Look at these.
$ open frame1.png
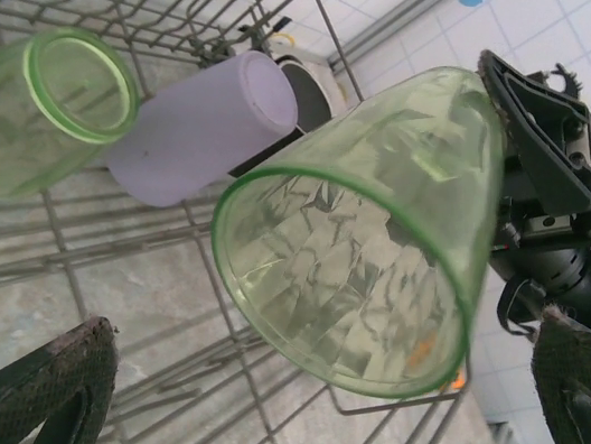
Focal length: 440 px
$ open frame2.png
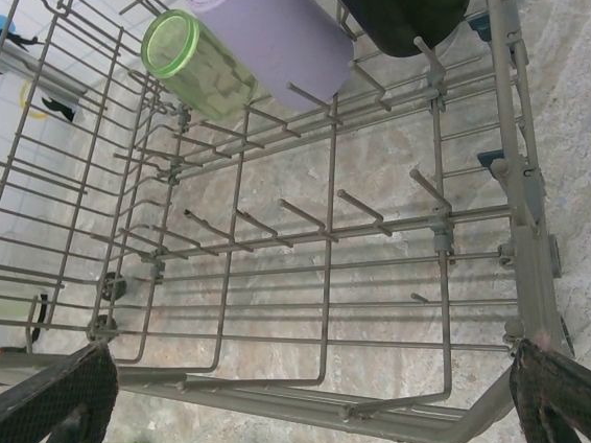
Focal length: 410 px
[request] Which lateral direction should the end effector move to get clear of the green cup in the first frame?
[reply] left
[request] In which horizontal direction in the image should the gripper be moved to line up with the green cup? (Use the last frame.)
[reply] left
